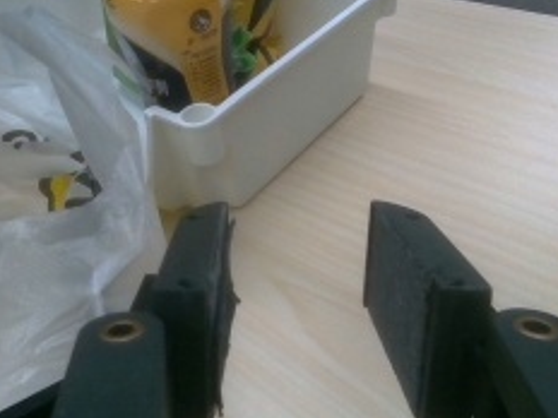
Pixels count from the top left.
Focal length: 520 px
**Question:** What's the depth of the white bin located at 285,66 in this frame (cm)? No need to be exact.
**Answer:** 27 cm

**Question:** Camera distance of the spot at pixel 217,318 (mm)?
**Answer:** 77 mm

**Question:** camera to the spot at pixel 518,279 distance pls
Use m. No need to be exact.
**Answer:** 0.26 m

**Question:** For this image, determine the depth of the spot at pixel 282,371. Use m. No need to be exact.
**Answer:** 0.24 m

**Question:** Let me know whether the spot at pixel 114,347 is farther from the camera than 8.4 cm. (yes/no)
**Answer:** No

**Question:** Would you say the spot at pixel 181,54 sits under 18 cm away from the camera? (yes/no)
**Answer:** No

